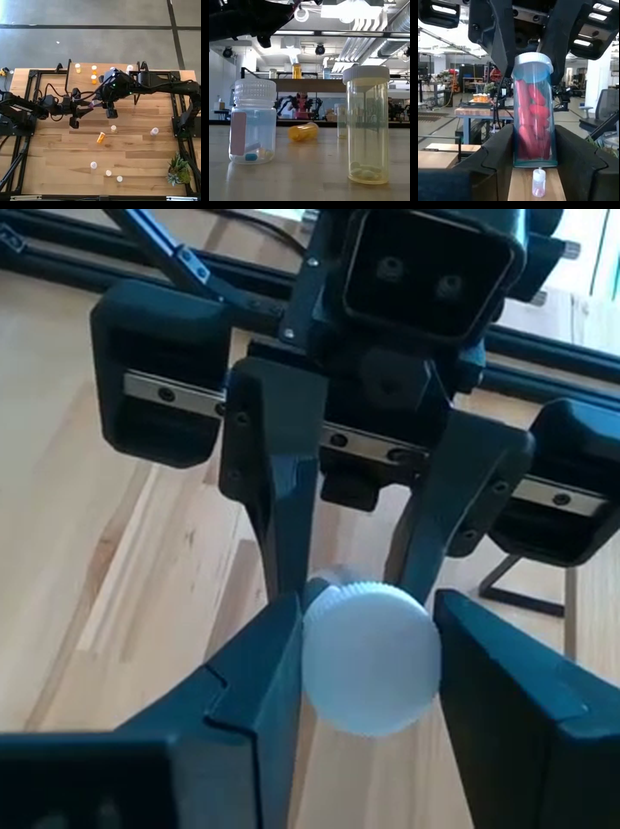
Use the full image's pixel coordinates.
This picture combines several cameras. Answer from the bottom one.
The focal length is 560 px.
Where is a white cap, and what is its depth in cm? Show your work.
Location: (369, 639)
Edges: (371, 581), (371, 737)
Span in pixels = 737 - 581 = 156 px
Physical span ≈ 2.7 cm
Distance = focal length · physical span / span in pixels = 560 · 2.7 / 156 = 9.7 cm
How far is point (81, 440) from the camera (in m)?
0.464
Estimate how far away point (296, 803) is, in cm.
36.0
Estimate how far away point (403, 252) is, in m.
0.165
